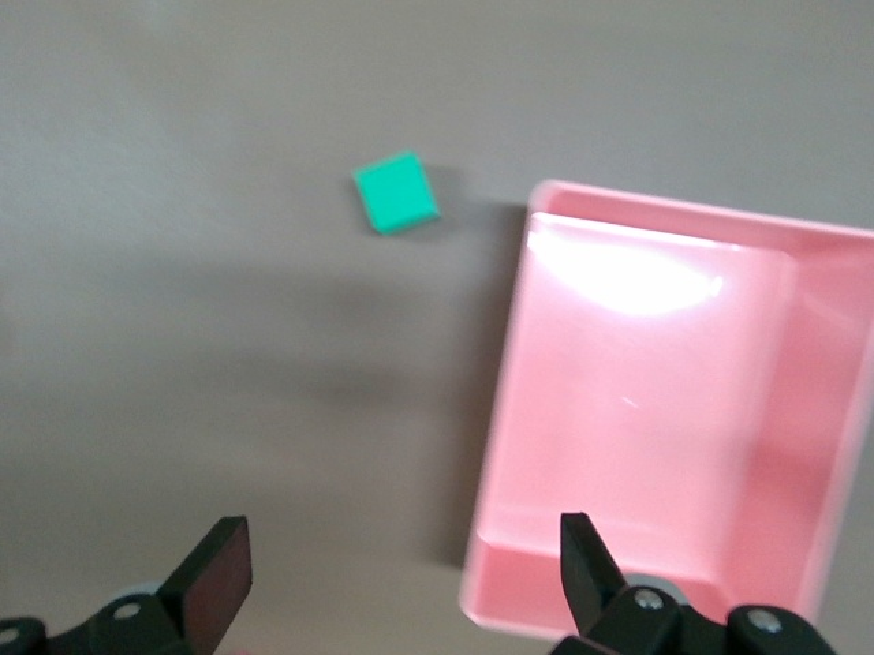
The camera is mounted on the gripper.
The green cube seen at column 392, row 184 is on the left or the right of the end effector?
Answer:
left
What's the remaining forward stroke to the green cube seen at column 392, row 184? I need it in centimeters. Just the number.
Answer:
25.1
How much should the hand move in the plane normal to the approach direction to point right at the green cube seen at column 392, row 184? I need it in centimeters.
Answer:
2.3 left; 14.1 up
